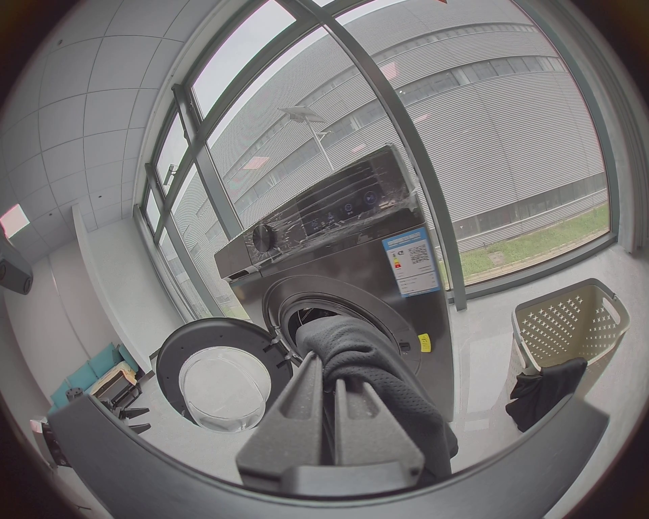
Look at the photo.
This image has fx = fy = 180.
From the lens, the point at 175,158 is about 1.558 m away.
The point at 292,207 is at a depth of 0.303 m.
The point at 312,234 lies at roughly 0.295 m from the camera.
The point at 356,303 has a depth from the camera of 0.334 m.
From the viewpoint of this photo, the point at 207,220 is 1.653 m away.
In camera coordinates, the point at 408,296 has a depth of 0.272 m.
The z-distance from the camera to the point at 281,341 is 0.532 m.
